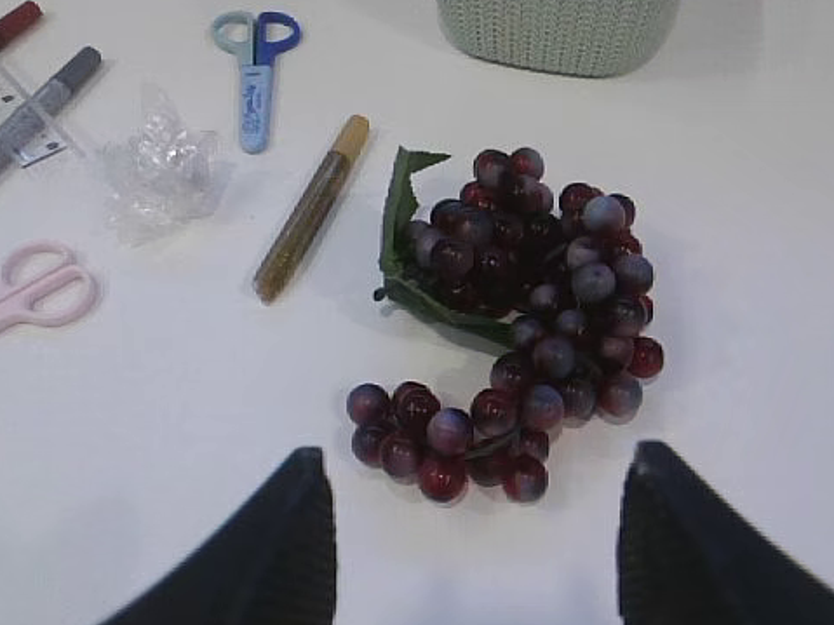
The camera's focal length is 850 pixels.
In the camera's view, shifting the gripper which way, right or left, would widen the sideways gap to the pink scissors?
right

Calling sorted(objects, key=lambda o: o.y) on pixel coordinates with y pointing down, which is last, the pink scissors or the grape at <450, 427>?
the grape

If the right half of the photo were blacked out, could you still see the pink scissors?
yes

